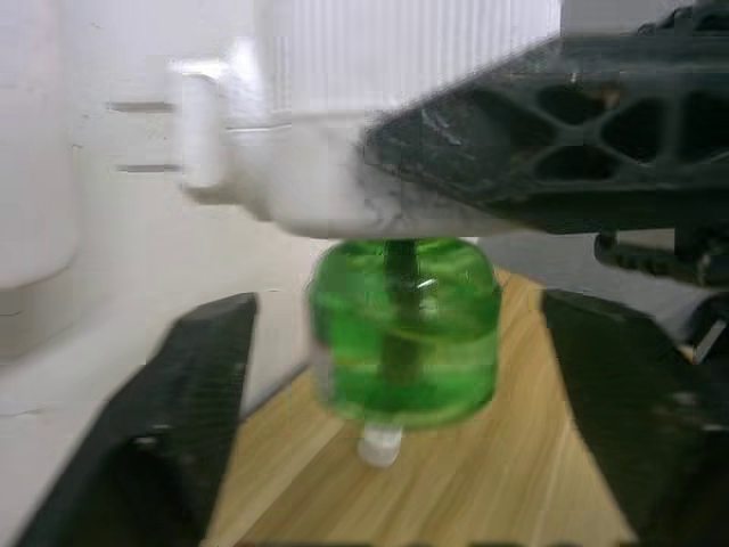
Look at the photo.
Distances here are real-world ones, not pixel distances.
Input: Could you work out the distance between pixel (292, 94) and pixel (524, 174)?
Output: ~0.039 m
Input: Could you work out the distance between pixel (194, 381) and pixel (247, 351)?
Output: ~0.021 m
Input: Could you work out the distance between pixel (398, 210) and pixel (395, 125)?
Output: ~0.014 m
Input: Is pixel (395, 125) located more distant from the camera compared to pixel (472, 504)?
Output: nope
Input: Estimate depth: pixel (524, 174).
Output: ~0.067 m
Input: Depth estimate for pixel (247, 351), please.
Output: ~0.089 m
Input: Looking at this photo, what's the depth of pixel (292, 94)?
Output: ~0.073 m
Input: i need the depth for pixel (194, 381)
Output: ~0.068 m
